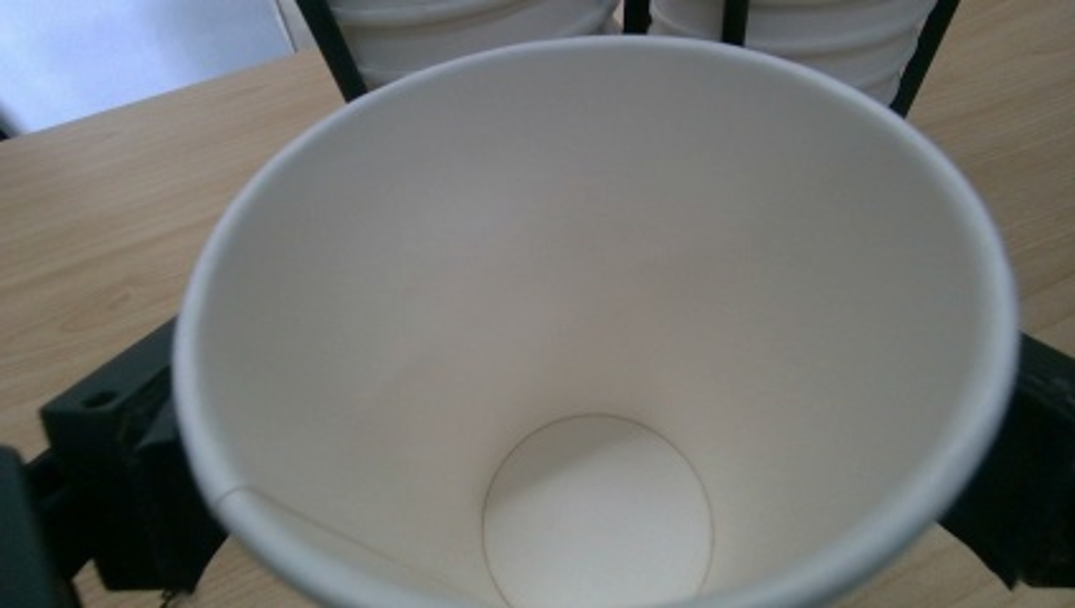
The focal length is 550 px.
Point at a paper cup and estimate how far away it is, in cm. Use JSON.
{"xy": [597, 330], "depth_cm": 10.9}
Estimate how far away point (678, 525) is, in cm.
10.8
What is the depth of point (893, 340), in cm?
6.3
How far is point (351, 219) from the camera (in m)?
0.080
